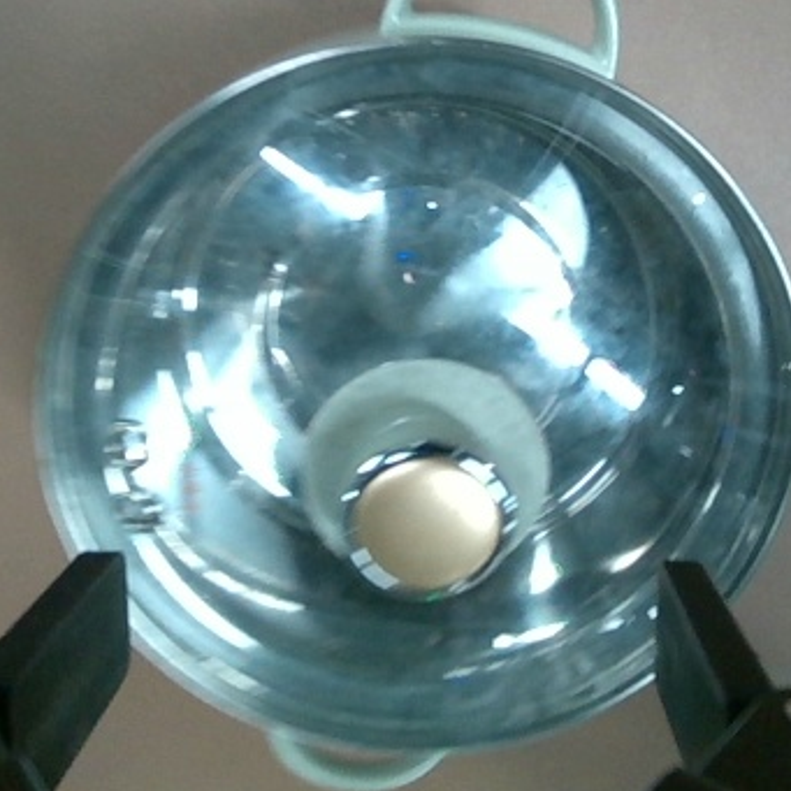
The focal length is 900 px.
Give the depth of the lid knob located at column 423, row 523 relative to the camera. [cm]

about 21.9 cm

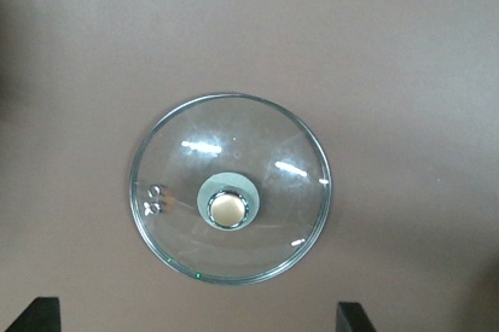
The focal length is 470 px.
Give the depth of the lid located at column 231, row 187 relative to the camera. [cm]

about 52.3 cm

